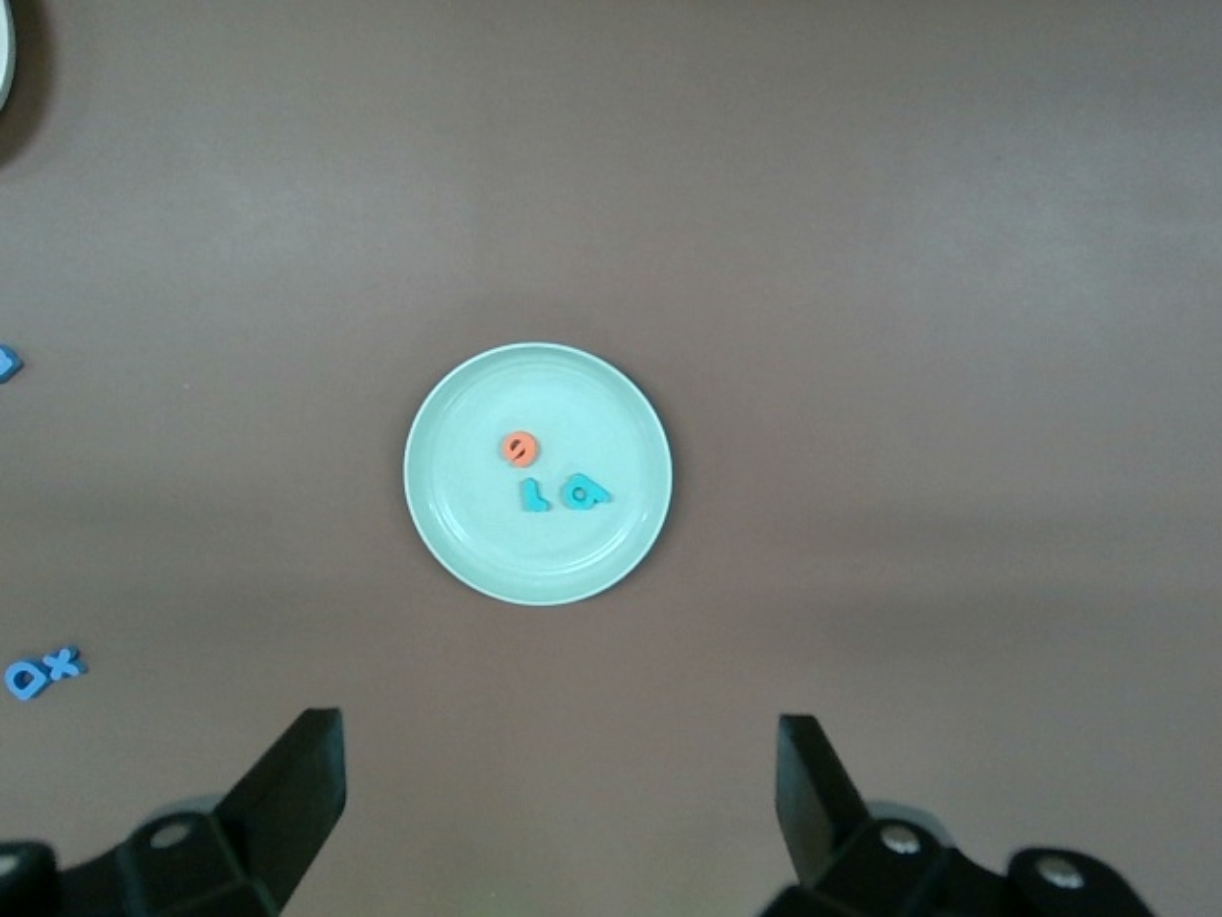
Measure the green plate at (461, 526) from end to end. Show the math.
Actual size ≈ 19.9 cm
Endpoints: (403, 473), (673, 473)
Size in pixels = 673 - 403 = 270 px
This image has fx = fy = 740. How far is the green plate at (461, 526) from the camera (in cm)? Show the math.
Distance from the camera = focal length · actual size / size in pixels = 740 · 19.9 / 270 = 54.5 cm
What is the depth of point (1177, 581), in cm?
57.2
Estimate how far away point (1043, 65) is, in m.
0.52
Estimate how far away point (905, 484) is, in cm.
56.6
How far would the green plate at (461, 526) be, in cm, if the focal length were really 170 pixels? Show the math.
Distance from the camera = focal length · actual size / size in pixels = 170 · 19.9 / 270 = 12.5 cm
